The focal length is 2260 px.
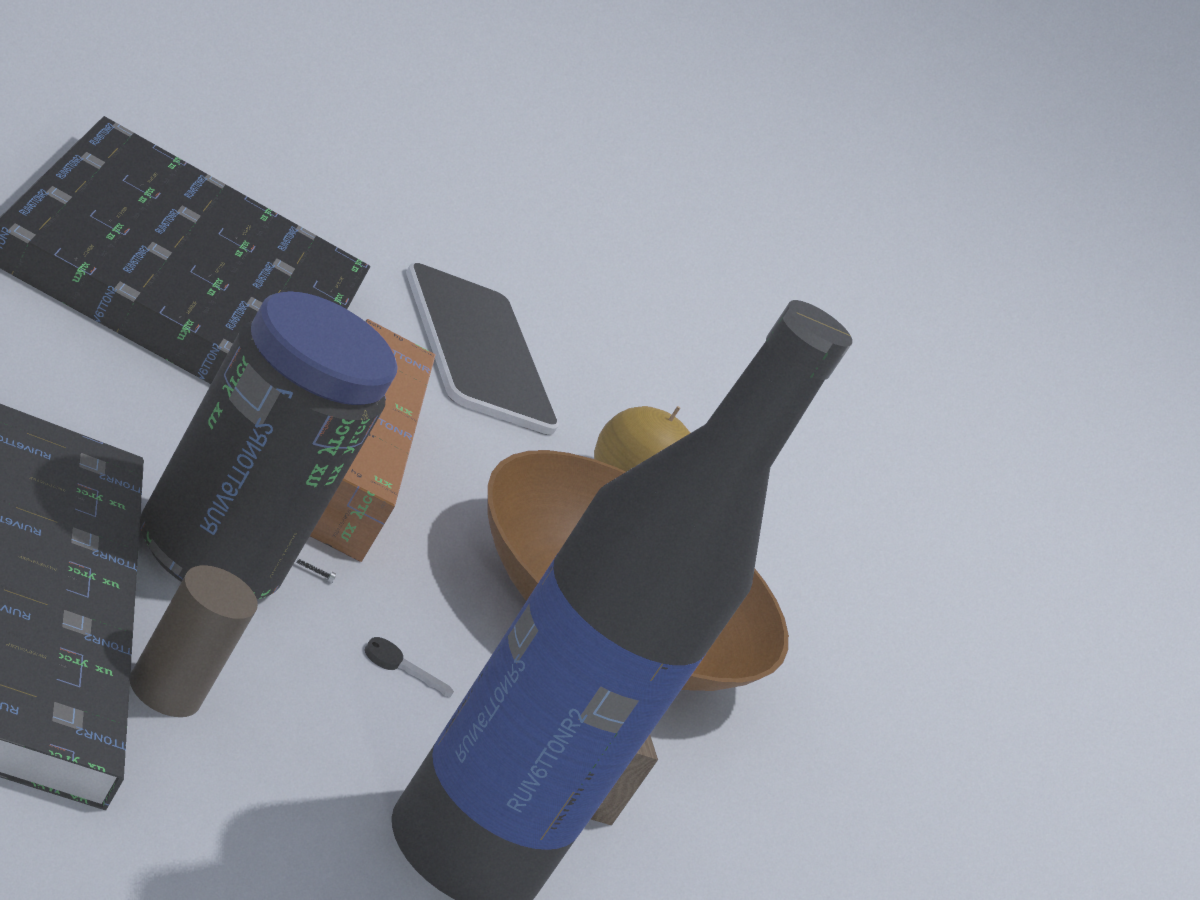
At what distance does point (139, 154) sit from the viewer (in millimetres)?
1374

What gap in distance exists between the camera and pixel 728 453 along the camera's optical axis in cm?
91.0

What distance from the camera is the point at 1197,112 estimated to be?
3.49 metres

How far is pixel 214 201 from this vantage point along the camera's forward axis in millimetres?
1375

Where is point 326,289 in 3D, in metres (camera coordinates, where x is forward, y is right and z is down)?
(1.357, -0.164, -0.096)

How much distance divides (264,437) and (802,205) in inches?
43.53

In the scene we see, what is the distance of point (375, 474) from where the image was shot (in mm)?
1172

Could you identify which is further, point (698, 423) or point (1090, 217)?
point (1090, 217)

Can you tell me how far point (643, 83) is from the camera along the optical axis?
211.2 centimetres

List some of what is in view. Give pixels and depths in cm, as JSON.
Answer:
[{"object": "box", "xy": [162, 248], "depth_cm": 129.0}, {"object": "key", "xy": [395, 660], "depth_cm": 110.9}]

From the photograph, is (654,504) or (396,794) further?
(396,794)

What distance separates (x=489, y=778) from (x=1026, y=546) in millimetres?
798

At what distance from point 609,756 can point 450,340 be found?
1.695 feet

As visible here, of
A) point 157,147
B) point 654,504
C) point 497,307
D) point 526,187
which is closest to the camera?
point 654,504

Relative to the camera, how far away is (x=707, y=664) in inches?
49.40

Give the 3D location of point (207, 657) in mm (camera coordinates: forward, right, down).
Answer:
(975, -169, 90)

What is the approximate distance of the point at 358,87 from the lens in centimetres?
172.2

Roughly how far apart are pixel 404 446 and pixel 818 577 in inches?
13.65
